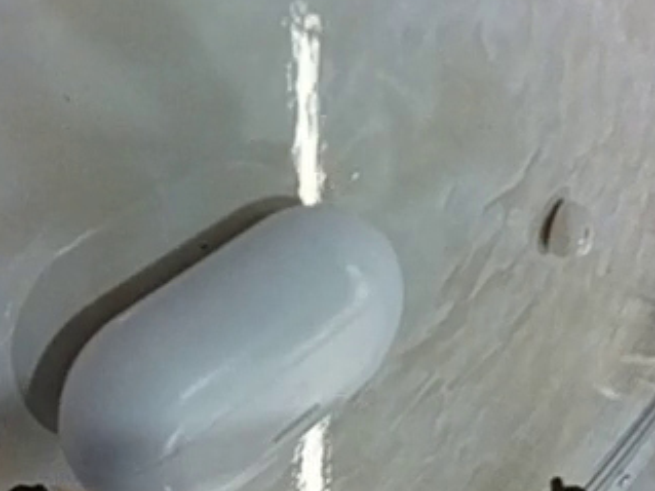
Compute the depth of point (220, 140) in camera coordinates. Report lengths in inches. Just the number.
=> 4.4
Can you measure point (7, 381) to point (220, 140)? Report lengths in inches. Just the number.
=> 2.0
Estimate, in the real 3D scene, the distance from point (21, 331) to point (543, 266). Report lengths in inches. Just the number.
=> 6.7
